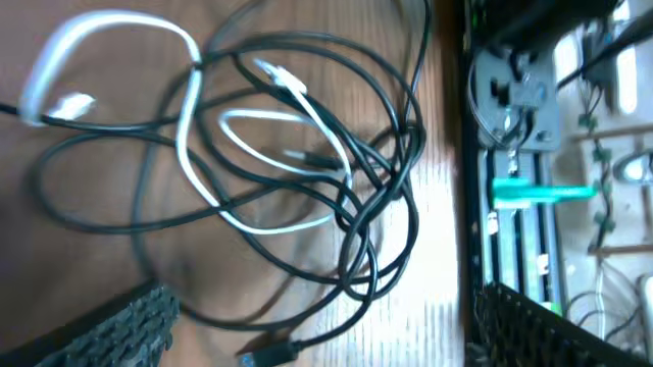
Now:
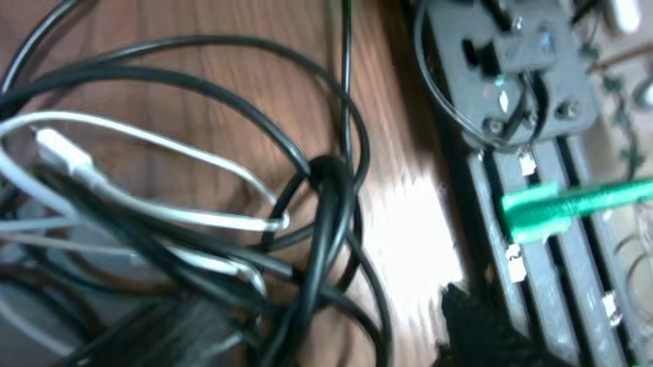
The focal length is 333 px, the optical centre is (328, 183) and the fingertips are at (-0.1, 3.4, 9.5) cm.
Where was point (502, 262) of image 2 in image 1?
[484, 219]
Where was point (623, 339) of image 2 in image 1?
[545, 283]
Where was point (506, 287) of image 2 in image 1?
[483, 235]
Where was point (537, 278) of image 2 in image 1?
[503, 234]
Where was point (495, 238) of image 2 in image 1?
[483, 203]
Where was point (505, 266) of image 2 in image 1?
[485, 222]
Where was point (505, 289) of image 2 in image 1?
[482, 235]
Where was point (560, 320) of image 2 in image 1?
[510, 261]
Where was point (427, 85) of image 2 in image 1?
[467, 97]
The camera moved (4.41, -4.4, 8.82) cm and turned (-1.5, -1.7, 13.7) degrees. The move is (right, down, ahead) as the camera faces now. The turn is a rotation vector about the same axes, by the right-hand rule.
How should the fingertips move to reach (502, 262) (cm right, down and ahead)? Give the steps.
Match in image 1: (484, 219)
Lens distortion: small
Corrected for the turn = (484, 219) rotated by (1.5, 1.7, -13.7) degrees = (499, 171)
Parallax in y = 171 - 262 = -91 px
Pixels from centre = 171 - 183 = -12 px
Depth = (focal length · move down - pixels from centre · move ahead) / parallax = (333 · (-4.4) - (-12) · 8.82) / (-91) = (-1465.2 - (-105.84)) / (-91) = -1359.36 / (-91) = 14.9 cm
Right of the camera = (x - centre x) · depth / focal length = (502 - 328) · 14.9 / 333 = 7.8 cm
Down from the camera = (y - centre y) · depth / focal length = (262 - 183) · 14.9 / 333 = 3.5 cm
Offset = (right, down, depth) - fingertips = (7.8, 3.5, 14.9) - (-0.1, 3.4, 9.5) = (7.9, 0.1, 5.4) cm
Is that point where the fingertips would close? no
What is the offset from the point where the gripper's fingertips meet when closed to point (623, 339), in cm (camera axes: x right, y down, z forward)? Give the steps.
Match in image 1: (545, 283)
Lens distortion: small
Corrected for the turn = (545, 283) rotated by (1.5, 1.7, -13.7) degrees = (575, 220)
Parallax in y = 220 - 339 = -119 px
Pixels from centre = 220 - 183 = 37 px
Depth = (focal length · move down - pixels from centre · move ahead) / parallax = (333 · (-4.4) - 37 · 8.82) / (-119) = (-1465.2 - 326.34) / (-119) = -1791.54 / (-119) = 15.1 cm
Right of the camera ≈ 13.6 cm
Down from the camera ≈ 7.2 cm
Offset = (right, down, depth) - fingertips = (13.6, 7.2, 15.1) - (-0.1, 3.4, 9.5) = (13.7, 3.8, 5.6) cm
Is that point where the fingertips would close? no
